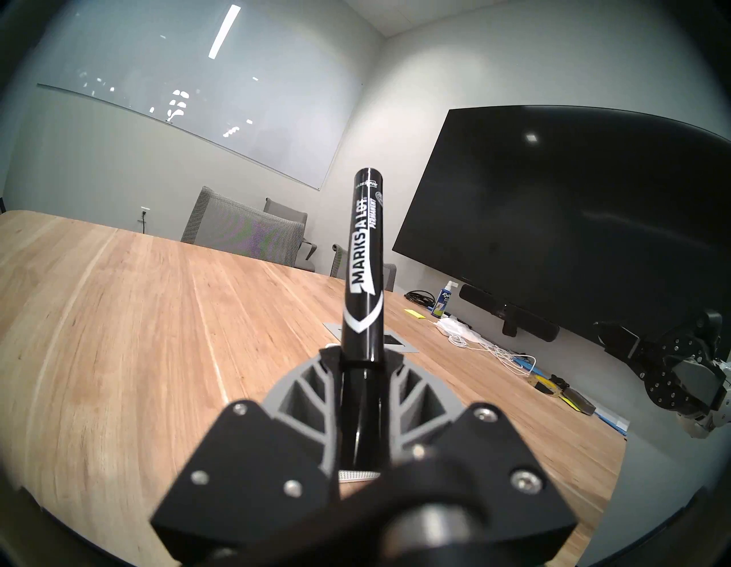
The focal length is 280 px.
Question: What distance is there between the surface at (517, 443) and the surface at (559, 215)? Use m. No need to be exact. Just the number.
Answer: 1.3

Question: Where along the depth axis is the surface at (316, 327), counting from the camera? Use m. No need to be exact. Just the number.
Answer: 0.6

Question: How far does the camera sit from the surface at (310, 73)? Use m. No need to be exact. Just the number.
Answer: 2.4

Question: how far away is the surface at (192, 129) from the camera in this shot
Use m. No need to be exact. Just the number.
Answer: 2.0

